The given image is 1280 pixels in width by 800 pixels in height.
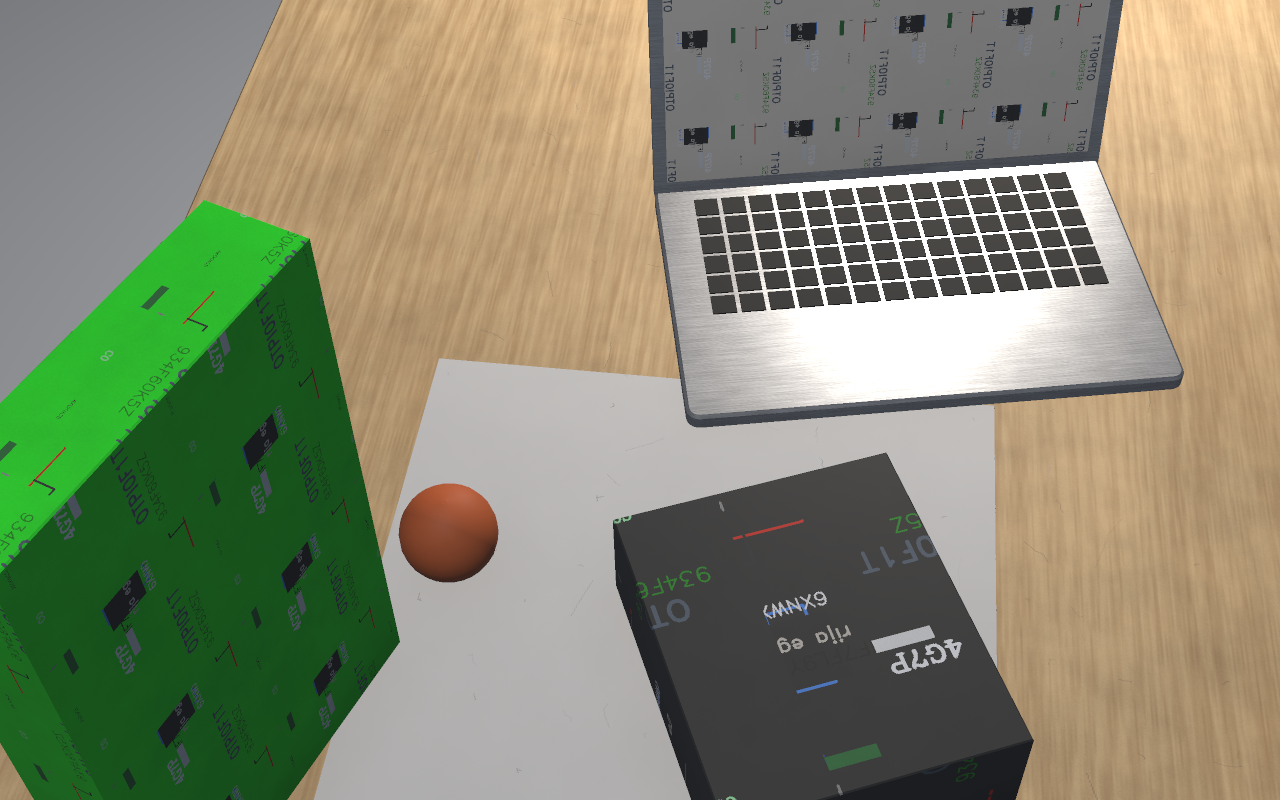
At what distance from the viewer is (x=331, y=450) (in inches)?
31.58

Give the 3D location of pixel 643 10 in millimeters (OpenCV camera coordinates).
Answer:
(3, -310, 1345)

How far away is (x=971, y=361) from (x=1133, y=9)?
1.398 ft

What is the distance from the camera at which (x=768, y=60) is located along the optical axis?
112.5cm

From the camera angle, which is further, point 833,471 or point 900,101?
point 900,101

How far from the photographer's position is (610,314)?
1122 mm

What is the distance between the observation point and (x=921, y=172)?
119.0cm

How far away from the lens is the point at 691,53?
1.117m

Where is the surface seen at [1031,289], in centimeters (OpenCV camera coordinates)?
(25.8, -7.3, 111.3)

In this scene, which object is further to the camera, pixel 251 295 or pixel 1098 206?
pixel 1098 206

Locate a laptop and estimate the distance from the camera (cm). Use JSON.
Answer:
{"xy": [892, 207], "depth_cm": 116.7}

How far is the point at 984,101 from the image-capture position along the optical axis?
1.159 meters

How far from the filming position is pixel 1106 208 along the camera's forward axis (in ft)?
3.819

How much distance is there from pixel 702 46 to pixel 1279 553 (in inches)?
18.91

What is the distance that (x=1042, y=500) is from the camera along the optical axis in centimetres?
101.3

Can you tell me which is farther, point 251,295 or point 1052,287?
point 1052,287

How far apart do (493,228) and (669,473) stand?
0.827ft

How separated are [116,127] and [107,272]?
31.3cm
